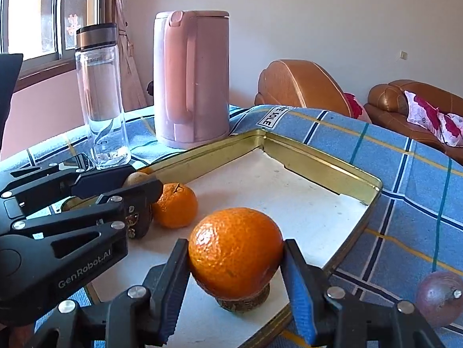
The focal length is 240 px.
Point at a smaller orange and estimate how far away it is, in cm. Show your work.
Location: (175, 209)
Endpoints: (164, 226), (188, 186)
Apparent size = √((188 - 164)² + (226 - 186)²) = 47 px
True size ≈ 4.4 cm
Depth = focal length · true size / apparent size = 240 · 4.4 / 47 = 22.5 cm
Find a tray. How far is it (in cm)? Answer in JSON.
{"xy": [321, 200], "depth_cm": 27.9}
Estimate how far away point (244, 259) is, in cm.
9.3
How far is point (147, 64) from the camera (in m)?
2.143
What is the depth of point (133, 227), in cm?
20.0
